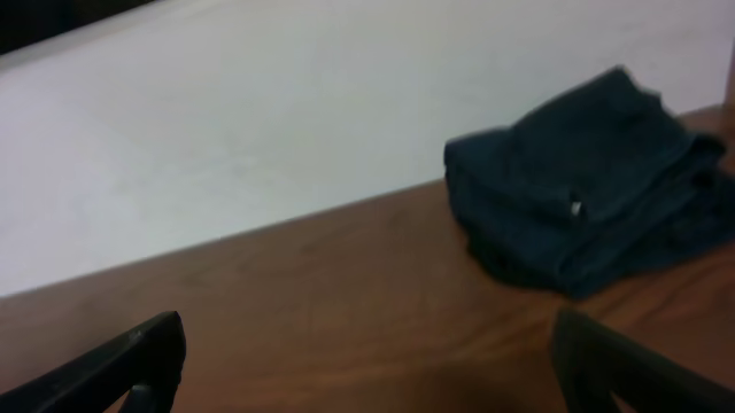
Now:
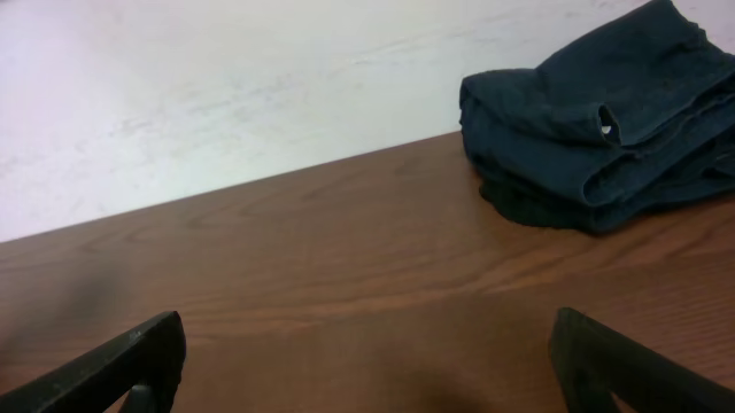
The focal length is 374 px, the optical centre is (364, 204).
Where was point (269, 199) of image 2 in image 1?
[265, 252]
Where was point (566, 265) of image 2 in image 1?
[547, 330]
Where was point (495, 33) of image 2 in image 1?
[474, 92]
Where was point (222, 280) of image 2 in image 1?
[224, 344]
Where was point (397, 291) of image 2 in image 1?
[394, 358]
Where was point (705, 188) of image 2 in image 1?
[666, 256]
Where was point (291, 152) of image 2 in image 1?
[284, 203]
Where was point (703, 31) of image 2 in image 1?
[658, 98]
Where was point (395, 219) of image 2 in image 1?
[388, 278]
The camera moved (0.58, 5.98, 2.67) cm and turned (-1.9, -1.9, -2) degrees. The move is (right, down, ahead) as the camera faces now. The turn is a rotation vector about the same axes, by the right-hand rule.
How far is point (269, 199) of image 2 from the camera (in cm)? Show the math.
Same point in image 1: (265, 252)
Lens distortion: small
Without the rotation = (265, 252) rotated by (1.9, 1.9, 2) degrees = (277, 236)
Parallax in y = 236 - 199 = 37 px
Pixels from centre = 236 - 204 = 32 px
Depth = (focal length * move down - pixels from centre * move ahead) / parallax = (374 * 5.98 - 32 * 2.67) / 37 = (2236.52 - 85.44) / 37 = 2151.08 / 37 = 58.1 cm
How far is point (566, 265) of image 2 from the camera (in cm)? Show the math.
Same point in image 1: (547, 330)
Lens distortion: small
Without the rotation = (547, 330) rotated by (1.9, 1.9, 2) degrees = (556, 325)
Parallax in y = 325 - 265 = 60 px
Pixels from centre = 325 - 204 = 121 px
Depth = (focal length * move down - pixels from centre * move ahead) / parallax = (374 * 5.98 - 121 * 2.67) / 60 = (2236.52 - 323.07) / 60 = 1913.45 / 60 = 31.9 cm
